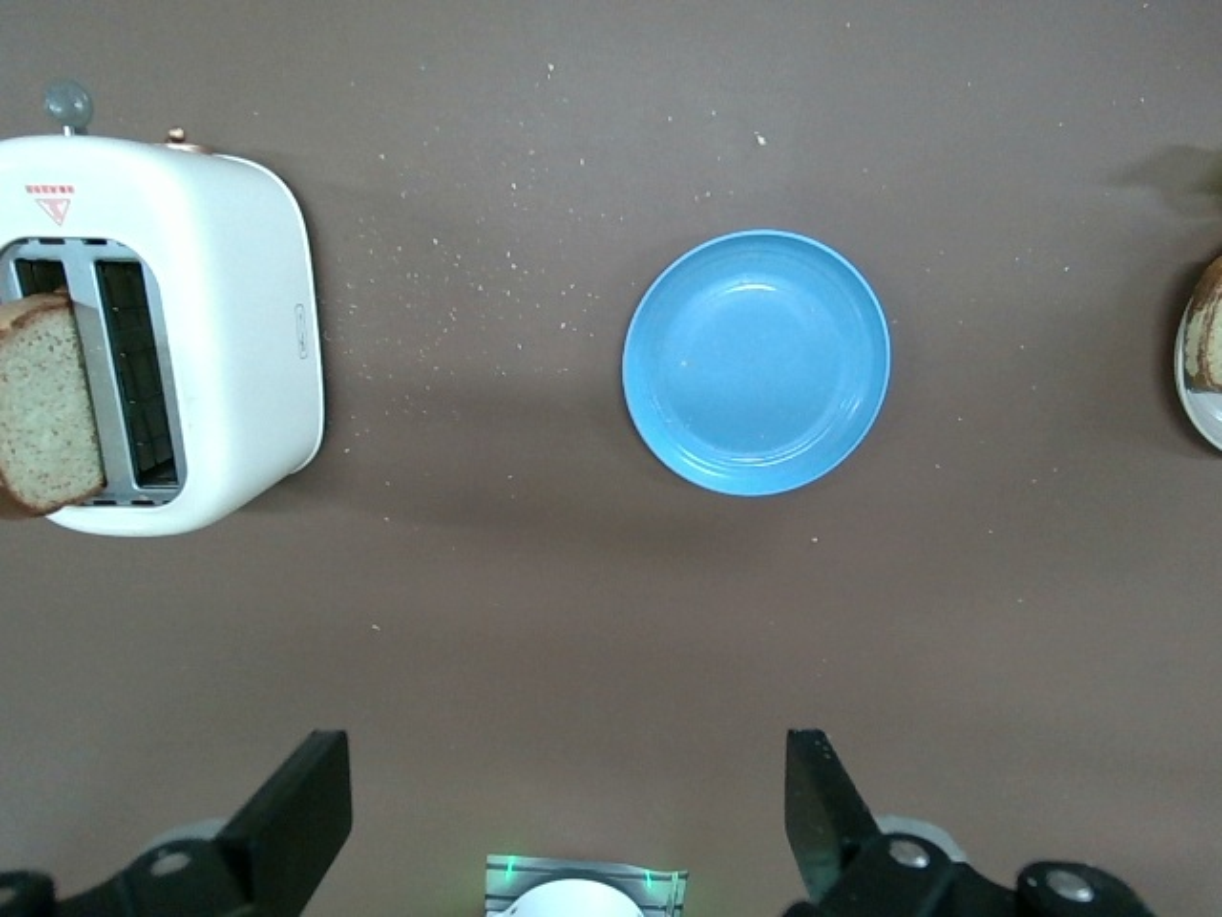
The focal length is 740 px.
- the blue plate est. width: 197 mm.
